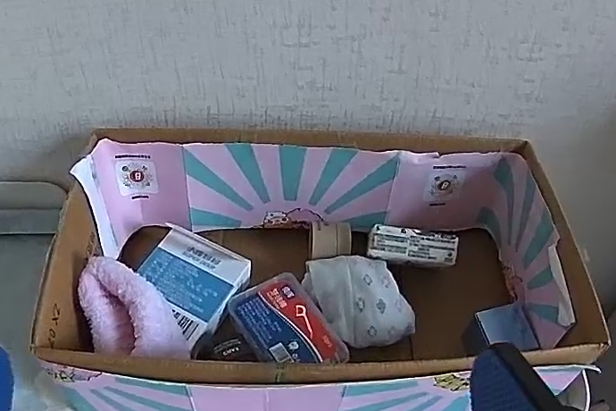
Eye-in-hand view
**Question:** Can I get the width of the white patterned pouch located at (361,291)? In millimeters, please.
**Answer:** ~52 mm

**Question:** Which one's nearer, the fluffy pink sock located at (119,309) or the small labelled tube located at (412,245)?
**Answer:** The fluffy pink sock

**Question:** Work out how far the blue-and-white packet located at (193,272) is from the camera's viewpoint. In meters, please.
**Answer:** ~0.363 m

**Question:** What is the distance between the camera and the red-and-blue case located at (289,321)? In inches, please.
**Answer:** ~13.5 in

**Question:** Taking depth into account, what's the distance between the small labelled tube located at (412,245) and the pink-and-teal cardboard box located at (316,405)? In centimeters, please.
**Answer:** ~15.3 cm

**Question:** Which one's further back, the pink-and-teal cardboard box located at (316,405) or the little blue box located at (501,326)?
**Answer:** The little blue box

